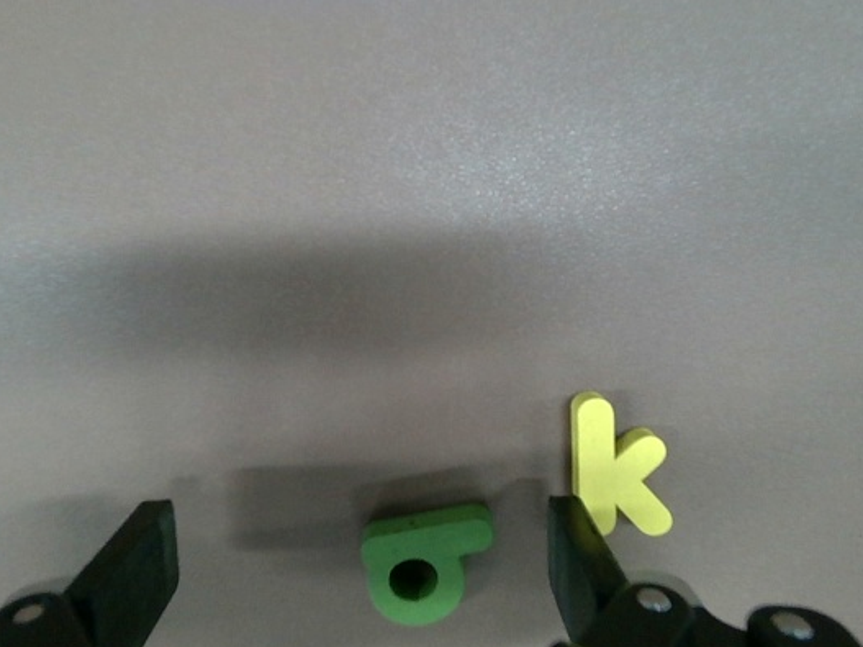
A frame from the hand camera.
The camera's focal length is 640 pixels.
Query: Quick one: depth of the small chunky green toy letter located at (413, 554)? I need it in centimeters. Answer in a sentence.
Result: Judging by eye, the small chunky green toy letter located at (413, 554) is 15.2 cm from the camera.
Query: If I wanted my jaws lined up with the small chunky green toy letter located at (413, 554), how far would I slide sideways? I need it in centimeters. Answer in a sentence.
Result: Measured sideways from the fingers, the position of the small chunky green toy letter located at (413, 554) is 1.3 cm right.
